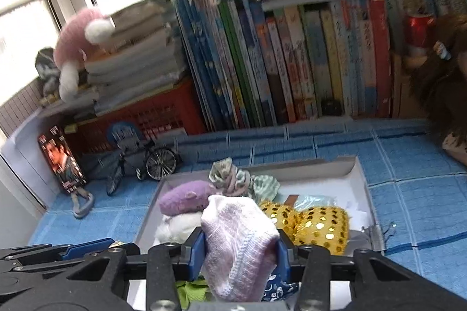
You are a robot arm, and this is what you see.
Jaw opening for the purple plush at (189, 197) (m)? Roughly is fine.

0.04 metres

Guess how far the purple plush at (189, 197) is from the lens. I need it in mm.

296 millimetres

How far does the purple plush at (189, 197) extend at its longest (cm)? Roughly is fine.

7 centimetres

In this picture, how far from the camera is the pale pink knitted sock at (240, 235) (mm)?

123 millimetres

